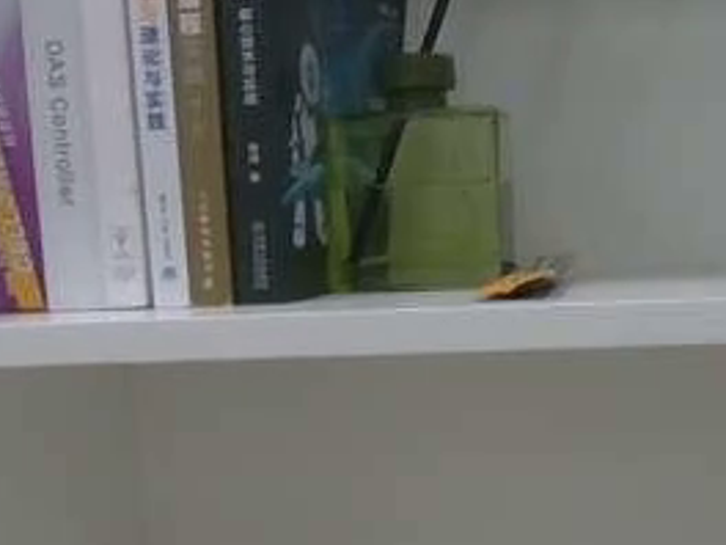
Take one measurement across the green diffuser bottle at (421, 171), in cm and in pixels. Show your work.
Real span ~ 8.8 cm
Edge pixels: (327, 174), (503, 169)
Span in the image = sqrt((503 - 327)**2 + (174 - 169)**2) = 176 px
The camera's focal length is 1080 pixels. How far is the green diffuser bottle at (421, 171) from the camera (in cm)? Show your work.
Depth = focal length * real span / span in the image = 1080 * 8.8 / 176 = 54.0 cm
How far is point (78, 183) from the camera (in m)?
0.493
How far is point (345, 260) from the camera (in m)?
0.545
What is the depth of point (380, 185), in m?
0.538
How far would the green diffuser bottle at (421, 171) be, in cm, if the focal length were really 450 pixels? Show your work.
Depth = focal length * real span / span in the image = 450 * 8.8 / 176 = 22.5 cm
